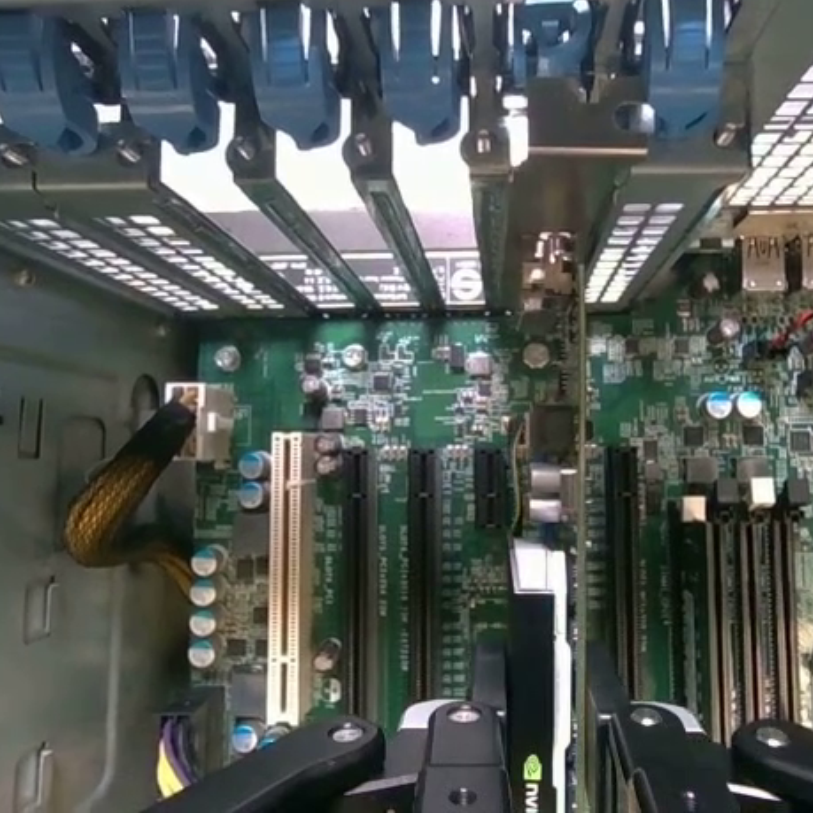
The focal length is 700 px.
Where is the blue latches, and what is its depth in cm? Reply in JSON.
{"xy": [424, 61], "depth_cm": 10.4}
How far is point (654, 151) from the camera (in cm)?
11.7
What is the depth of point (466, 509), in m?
0.221
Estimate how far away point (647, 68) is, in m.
0.106
